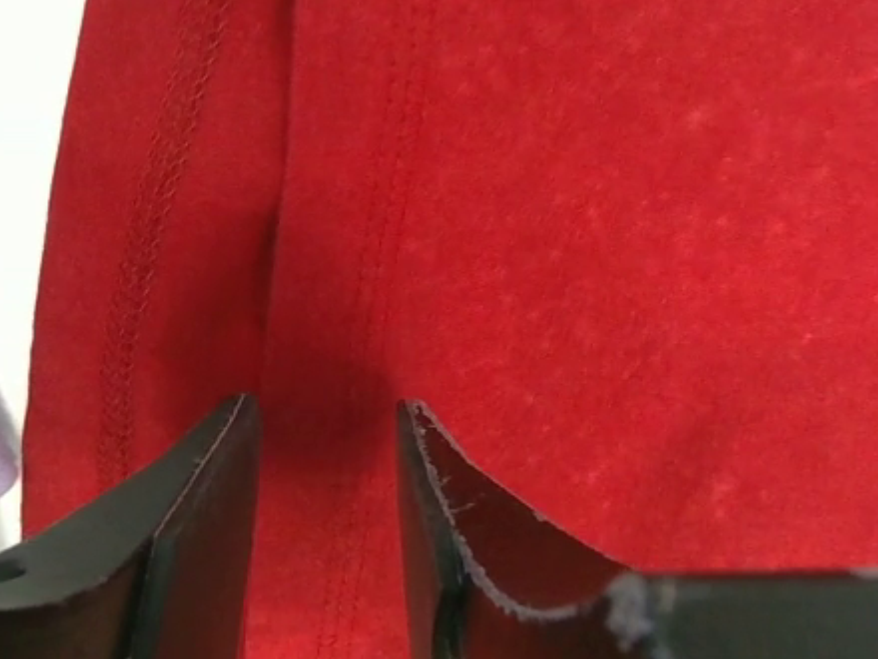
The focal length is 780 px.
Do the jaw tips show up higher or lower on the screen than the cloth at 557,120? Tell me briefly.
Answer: The jaw tips are lower in the image.
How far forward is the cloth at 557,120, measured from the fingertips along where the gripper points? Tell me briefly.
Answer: The cloth at 557,120: 36 mm.
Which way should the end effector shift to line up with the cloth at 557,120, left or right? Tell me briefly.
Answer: The answer is right.
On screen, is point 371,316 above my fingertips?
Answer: Yes.
